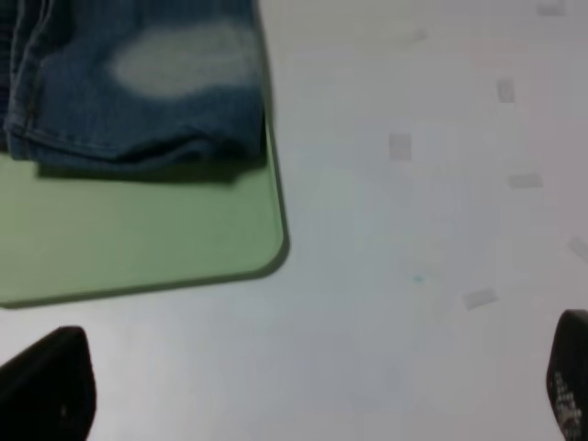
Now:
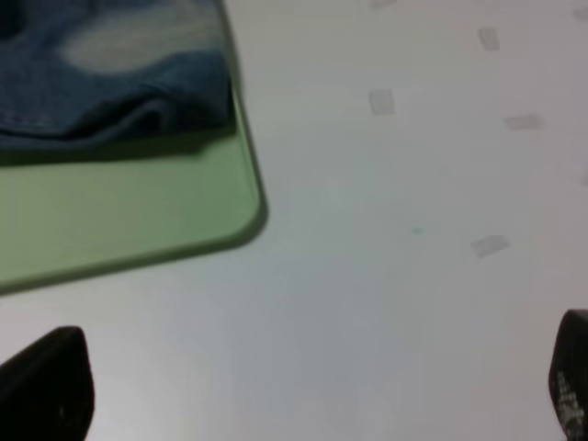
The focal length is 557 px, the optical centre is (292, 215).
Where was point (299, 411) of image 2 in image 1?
out of view
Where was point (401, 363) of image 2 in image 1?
out of view
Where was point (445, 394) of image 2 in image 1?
out of view
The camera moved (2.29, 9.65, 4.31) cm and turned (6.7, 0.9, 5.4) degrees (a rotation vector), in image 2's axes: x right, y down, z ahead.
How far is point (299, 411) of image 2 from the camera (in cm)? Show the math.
In image 1: out of view, so can't triangulate
Depth ≈ 25.7 cm
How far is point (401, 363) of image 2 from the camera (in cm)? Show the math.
In image 1: out of view, so can't triangulate
Depth ≈ 26.7 cm
